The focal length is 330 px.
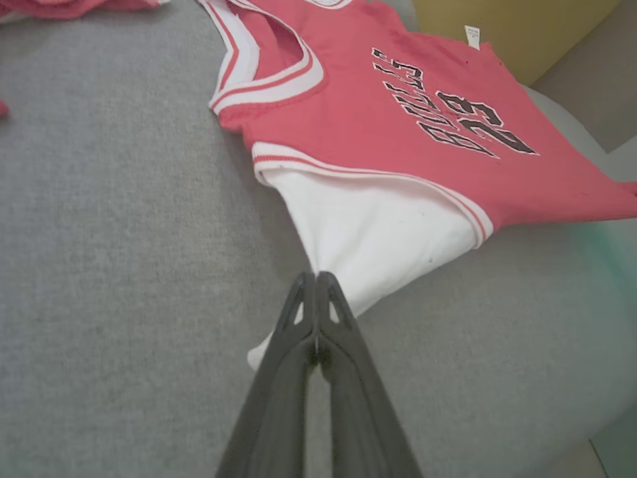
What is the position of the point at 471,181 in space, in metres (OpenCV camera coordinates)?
(0.102, -0.038, 0.218)

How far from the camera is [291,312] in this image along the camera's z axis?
0.281 feet

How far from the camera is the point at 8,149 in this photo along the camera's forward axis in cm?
14.1

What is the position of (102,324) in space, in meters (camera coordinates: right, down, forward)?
(-0.087, 0.035, 0.127)

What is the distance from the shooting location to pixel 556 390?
23.5 cm

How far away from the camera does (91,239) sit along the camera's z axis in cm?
13.9

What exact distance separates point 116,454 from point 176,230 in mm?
95

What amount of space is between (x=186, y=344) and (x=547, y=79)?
957mm

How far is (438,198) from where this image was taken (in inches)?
7.35

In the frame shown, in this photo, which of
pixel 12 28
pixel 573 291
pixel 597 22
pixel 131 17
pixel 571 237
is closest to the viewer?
pixel 12 28

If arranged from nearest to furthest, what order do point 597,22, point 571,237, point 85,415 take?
point 85,415
point 571,237
point 597,22

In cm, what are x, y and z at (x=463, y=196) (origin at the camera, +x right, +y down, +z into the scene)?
(8.8, -2.6, 19.8)

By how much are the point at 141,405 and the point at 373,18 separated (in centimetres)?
41.8

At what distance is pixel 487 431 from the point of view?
0.20 meters

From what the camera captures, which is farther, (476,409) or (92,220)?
(476,409)

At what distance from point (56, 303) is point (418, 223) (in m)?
0.16

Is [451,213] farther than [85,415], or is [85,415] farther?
[451,213]

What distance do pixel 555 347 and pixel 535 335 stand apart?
0.03 meters

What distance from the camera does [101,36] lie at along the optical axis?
0.633ft

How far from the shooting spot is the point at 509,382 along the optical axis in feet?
0.70

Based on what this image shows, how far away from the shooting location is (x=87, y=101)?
0.17m

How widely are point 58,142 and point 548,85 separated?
0.95 m

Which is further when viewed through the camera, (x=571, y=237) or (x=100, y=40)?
(x=571, y=237)
